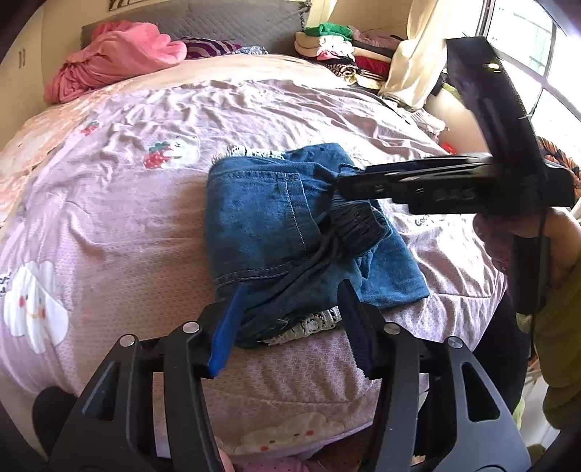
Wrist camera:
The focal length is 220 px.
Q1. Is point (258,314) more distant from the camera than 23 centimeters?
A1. No.

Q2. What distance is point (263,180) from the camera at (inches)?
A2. 7.5 inches.

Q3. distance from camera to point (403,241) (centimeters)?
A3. 20.8 centimeters.

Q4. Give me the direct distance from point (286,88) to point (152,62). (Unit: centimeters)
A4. 85.4 centimeters.

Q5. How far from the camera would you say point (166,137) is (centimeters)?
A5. 29.1 centimeters.

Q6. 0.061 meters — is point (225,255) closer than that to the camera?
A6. No.

